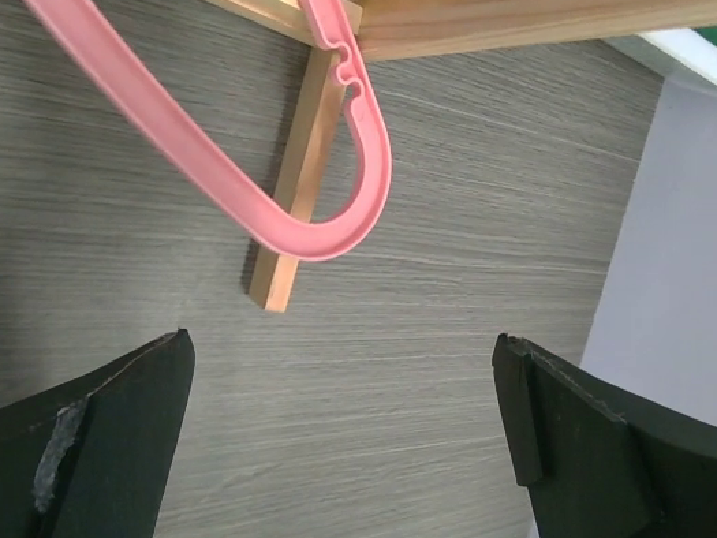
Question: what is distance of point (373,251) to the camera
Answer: 31.1 centimeters

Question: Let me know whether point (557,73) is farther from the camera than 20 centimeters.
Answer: yes

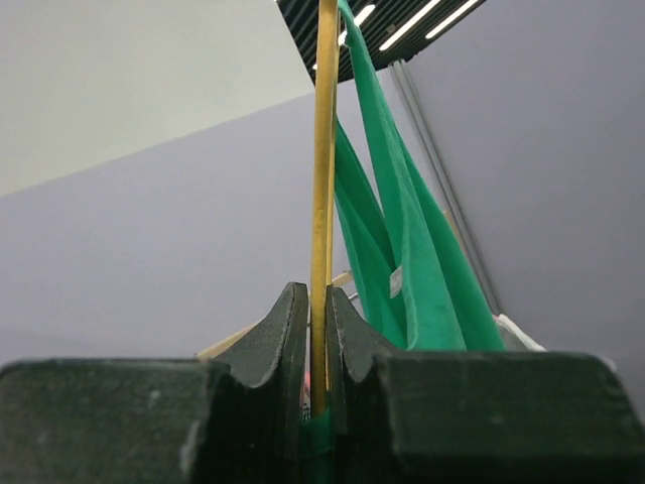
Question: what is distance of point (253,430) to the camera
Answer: 4.8 centimeters

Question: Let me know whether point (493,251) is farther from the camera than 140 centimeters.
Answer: no

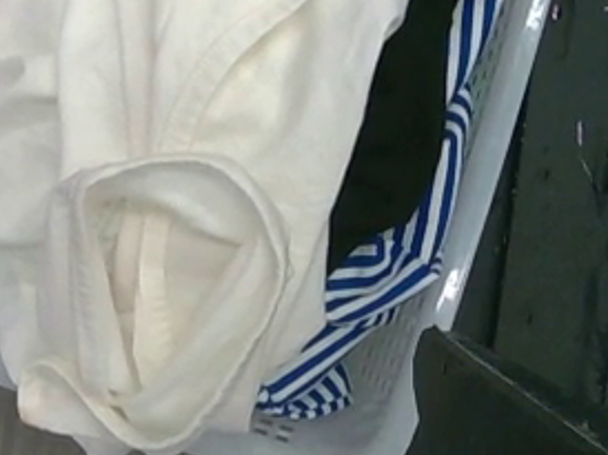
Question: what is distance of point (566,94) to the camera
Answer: 50.7 centimeters

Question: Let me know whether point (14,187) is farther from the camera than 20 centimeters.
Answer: yes

